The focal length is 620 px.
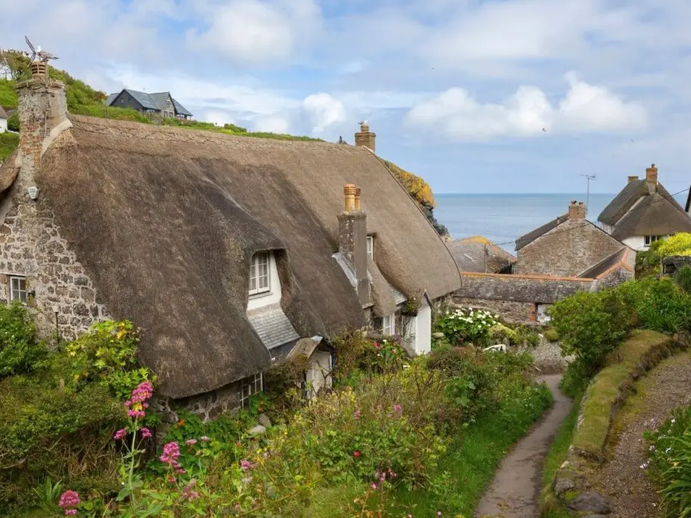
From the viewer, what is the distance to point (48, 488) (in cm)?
868

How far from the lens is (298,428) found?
30.5 ft

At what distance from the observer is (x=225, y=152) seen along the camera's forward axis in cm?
1658

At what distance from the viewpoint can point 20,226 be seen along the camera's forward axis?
12.0 metres

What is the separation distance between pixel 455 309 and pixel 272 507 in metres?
18.7

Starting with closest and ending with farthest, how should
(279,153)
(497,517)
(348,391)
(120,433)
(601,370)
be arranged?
(120,433)
(497,517)
(348,391)
(601,370)
(279,153)

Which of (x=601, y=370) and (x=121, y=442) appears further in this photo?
(x=601, y=370)

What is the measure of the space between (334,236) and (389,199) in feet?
18.5

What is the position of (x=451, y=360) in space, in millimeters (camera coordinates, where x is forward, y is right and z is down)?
(14092, 2428, 2316)

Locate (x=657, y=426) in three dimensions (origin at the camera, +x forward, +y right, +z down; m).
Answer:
(9.59, 4.84, 2.60)

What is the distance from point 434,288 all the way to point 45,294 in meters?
12.6

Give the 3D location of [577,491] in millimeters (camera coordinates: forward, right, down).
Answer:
(8084, 3033, 3048)

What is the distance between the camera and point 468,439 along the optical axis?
38.0 feet

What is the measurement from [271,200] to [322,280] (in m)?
2.71

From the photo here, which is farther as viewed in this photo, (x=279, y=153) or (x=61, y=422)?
(x=279, y=153)

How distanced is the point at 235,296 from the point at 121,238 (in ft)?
7.78

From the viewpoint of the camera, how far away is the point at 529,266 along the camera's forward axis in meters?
36.1

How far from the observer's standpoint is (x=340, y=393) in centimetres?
1159

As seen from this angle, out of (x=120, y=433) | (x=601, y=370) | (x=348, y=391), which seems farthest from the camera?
(x=601, y=370)

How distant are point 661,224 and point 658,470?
128ft

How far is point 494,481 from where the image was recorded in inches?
412

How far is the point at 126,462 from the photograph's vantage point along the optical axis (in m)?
10.6
